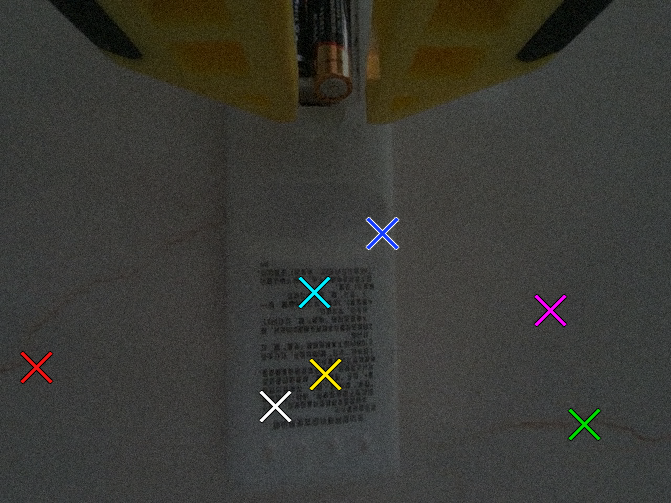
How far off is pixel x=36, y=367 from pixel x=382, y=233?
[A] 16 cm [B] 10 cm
B
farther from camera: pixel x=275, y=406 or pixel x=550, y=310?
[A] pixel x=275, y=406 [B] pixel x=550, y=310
B
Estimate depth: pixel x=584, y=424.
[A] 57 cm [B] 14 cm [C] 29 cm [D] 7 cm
B
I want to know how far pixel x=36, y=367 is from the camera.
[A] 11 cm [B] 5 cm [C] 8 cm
A
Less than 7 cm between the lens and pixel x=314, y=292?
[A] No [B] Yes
A
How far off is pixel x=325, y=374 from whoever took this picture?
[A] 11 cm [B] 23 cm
A
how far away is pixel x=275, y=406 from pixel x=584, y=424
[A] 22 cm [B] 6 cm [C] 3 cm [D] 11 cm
D
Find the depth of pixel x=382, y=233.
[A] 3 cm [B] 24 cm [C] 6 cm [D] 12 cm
D
